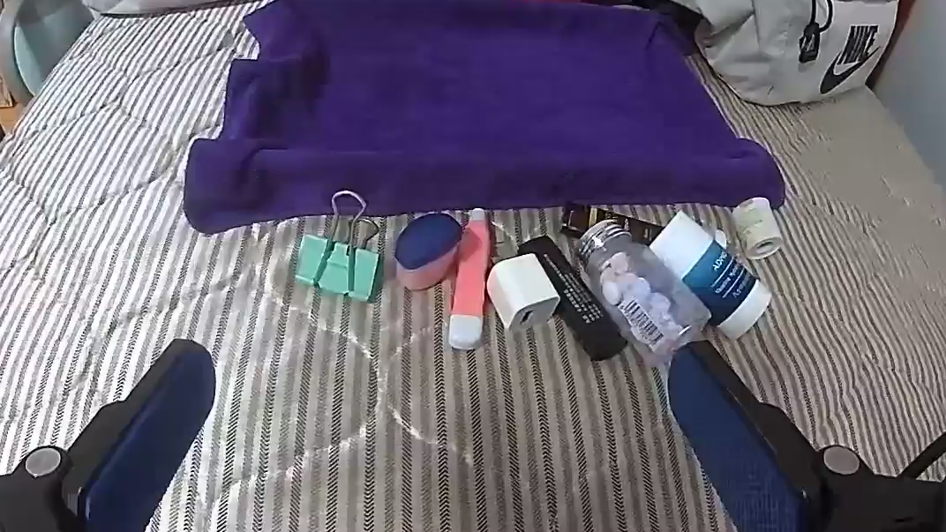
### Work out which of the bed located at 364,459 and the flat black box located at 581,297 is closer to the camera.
Closer: the bed

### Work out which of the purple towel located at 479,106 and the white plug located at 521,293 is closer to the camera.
Closer: the white plug

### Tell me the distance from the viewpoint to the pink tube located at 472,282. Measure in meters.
The depth is 0.277 meters.

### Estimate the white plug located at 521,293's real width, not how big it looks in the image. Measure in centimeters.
Maybe 3.1 centimeters.

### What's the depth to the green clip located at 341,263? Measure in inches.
Close to 10.9 inches.

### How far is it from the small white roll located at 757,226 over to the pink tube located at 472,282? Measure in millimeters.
Best guess: 190 millimeters.

